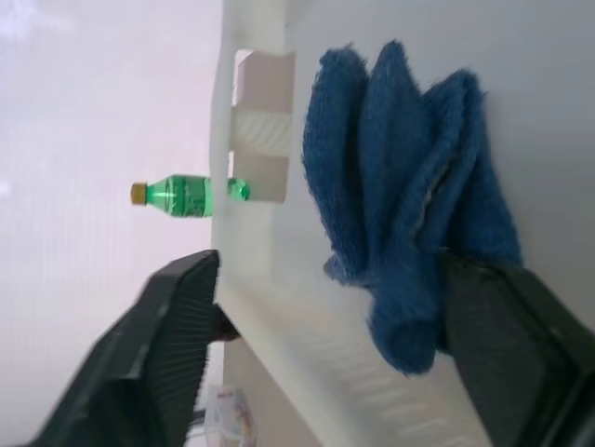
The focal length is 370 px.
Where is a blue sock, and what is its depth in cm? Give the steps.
Position in the image: (409, 206)
Endpoints: (380, 52), (439, 346)
Apparent size = √((439 − 380)² + (346 − 52)²) = 300 px
Physical size ≈ 8.0 cm
Distance = focal length × physical size / apparent size = 370 × 8.0 / 300 = 9.9 cm
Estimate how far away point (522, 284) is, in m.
0.07
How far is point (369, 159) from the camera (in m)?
0.10
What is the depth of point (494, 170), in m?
0.11
